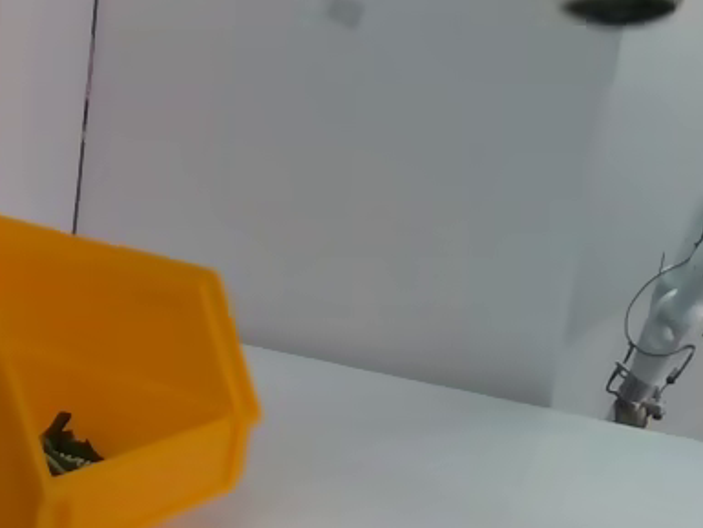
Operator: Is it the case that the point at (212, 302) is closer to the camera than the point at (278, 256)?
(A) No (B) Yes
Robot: B
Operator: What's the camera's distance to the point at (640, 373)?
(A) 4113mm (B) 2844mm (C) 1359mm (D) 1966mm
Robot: D
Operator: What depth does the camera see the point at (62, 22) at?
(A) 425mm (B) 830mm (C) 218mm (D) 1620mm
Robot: B
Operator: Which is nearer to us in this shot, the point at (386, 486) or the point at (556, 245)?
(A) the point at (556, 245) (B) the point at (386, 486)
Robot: B
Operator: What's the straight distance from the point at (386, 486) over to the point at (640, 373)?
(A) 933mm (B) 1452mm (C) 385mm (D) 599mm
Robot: B
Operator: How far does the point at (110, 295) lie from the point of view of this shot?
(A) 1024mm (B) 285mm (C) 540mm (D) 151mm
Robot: C
